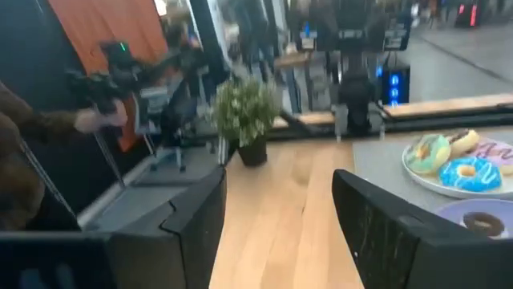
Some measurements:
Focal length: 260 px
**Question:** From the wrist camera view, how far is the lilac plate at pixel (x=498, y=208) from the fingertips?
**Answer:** Approximately 446 millimeters.

